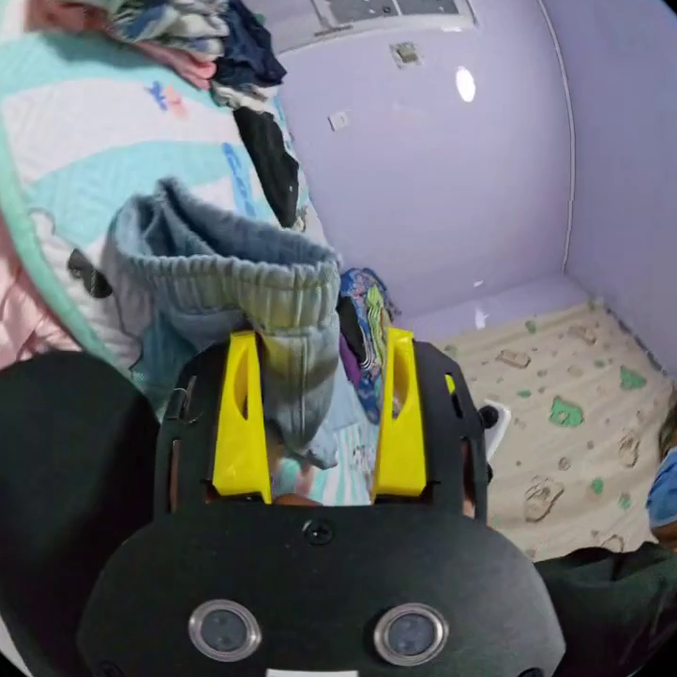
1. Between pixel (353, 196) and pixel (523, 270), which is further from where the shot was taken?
pixel (523, 270)
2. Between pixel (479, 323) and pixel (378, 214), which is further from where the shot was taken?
pixel (479, 323)
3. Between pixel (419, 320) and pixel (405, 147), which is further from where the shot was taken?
pixel (419, 320)
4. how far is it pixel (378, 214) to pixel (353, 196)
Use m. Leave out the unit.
0.2
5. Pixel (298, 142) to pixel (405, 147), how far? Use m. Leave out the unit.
0.7
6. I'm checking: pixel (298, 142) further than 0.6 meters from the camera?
yes
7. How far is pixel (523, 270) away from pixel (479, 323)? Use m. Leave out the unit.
0.8
